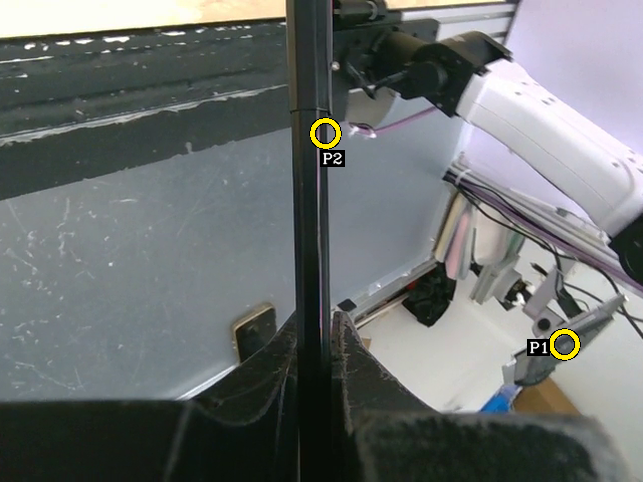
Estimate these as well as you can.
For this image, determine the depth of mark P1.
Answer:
Around 59.9 cm
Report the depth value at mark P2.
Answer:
Around 8.8 cm
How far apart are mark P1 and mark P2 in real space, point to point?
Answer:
Around 64.2 cm
